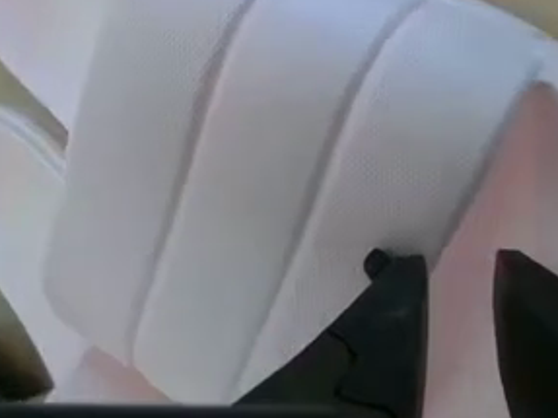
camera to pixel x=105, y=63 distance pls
0.158 meters, roughly.
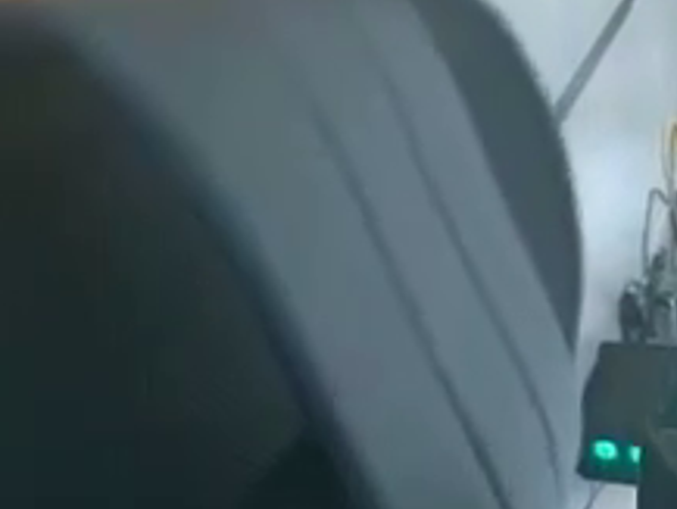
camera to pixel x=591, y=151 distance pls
3.201 meters, roughly.
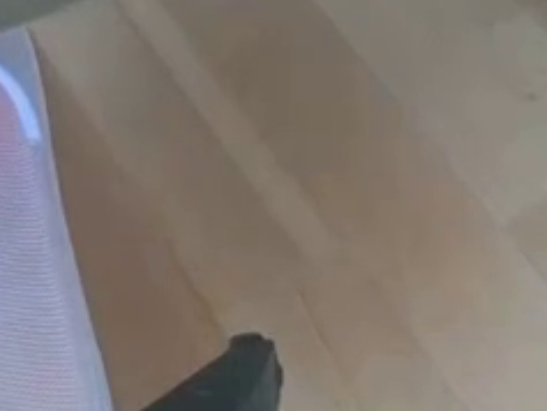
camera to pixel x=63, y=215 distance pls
0.234 meters, roughly.
